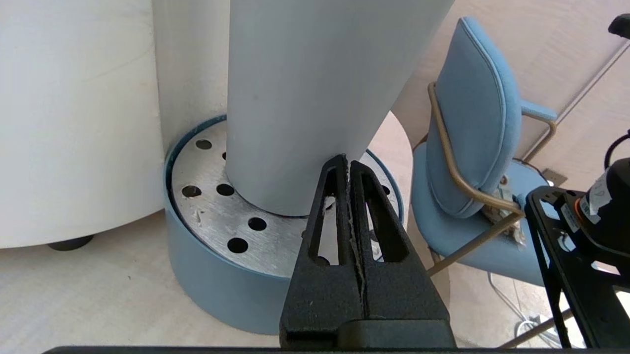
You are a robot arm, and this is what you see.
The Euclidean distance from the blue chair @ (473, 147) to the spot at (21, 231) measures 65.4 cm.
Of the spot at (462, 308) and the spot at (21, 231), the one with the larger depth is the spot at (462, 308).
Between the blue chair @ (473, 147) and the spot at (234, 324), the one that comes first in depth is the spot at (234, 324).
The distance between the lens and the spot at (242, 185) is 15.9 cm.
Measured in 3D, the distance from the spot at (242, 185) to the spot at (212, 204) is 1.8 cm.
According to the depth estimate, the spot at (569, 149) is 108.2 cm from the camera.
